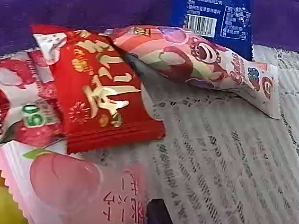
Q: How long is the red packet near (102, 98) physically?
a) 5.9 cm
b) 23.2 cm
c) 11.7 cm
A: a)
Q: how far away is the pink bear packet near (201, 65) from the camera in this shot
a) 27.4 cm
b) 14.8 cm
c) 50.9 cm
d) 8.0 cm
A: b)
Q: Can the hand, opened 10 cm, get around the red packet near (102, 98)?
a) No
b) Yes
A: b)
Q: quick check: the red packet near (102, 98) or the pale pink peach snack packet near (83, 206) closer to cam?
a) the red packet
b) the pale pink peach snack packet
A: b)
